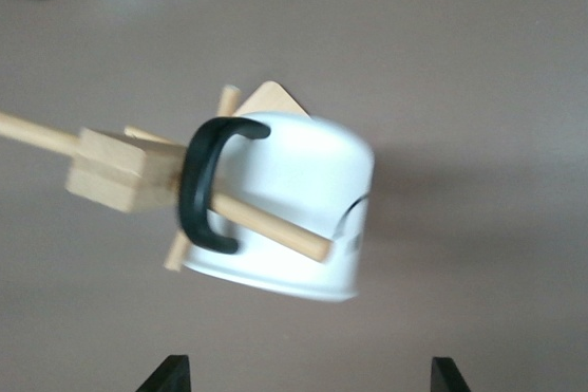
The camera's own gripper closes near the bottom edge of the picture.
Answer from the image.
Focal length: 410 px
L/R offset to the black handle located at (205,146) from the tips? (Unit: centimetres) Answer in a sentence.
For the fingers to line up with the black handle located at (205,146), the hand should shift 4.5 centimetres left.
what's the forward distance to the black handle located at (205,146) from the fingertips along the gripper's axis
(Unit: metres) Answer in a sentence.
Along the gripper's pointing direction, the black handle located at (205,146) lies ahead of the fingertips by 0.016 metres.
